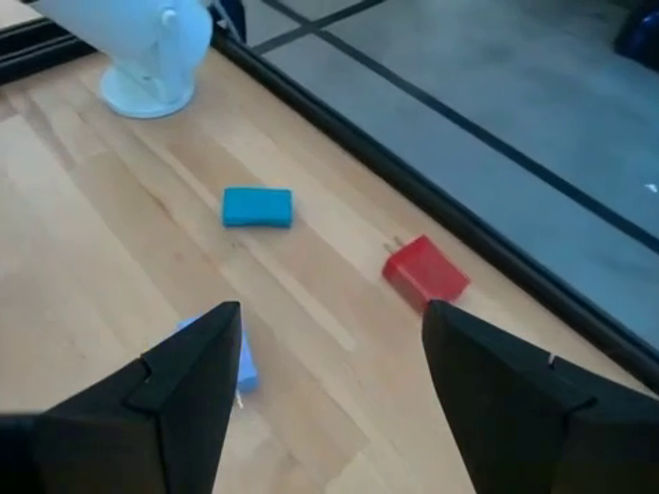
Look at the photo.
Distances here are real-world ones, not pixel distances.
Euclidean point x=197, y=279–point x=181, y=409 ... 0.316 m.
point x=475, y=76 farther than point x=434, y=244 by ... 1.732 m.
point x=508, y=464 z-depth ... 0.075 m.
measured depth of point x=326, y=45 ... 2.133 m.
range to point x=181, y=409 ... 0.065 m.
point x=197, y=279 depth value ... 0.368 m.
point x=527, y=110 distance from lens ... 2.010 m.
